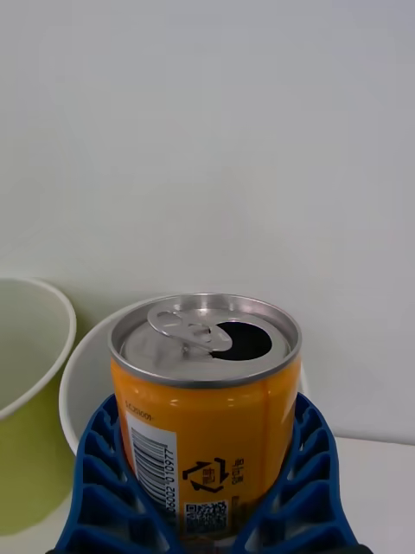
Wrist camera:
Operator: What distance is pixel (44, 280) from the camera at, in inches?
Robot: 15.3 in
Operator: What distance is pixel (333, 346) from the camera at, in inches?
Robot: 15.6 in
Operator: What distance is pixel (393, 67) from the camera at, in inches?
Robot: 9.2 in
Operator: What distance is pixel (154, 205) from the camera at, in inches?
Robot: 12.2 in
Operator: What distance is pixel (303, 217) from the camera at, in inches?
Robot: 11.9 in
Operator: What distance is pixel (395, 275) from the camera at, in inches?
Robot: 12.9 in
